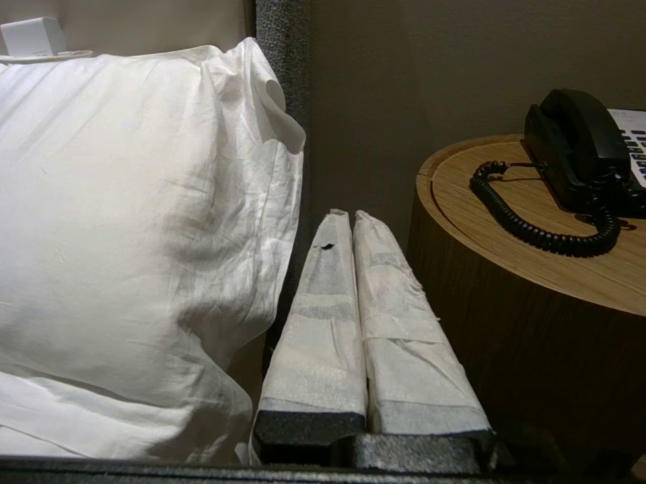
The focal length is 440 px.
### Between the spot at (478, 24) and the spot at (201, 448), what's closest to the camera?
the spot at (201, 448)

### Looking at this photo, what's the depth of the spot at (443, 28)?
64.0 cm

### Need depth of the spot at (554, 223) from the camera.
43.9 cm

### Depth to the spot at (552, 328), please.
35.2 cm

### Nearer to camera: the spot at (142, 220), or the spot at (540, 398)?
the spot at (142, 220)

### Could you work out the distance between the spot at (540, 398) and the spot at (554, 223)?
16.9 cm

### Could you work out the distance between the spot at (201, 448) and the spot at (478, 24)?
64.3 cm

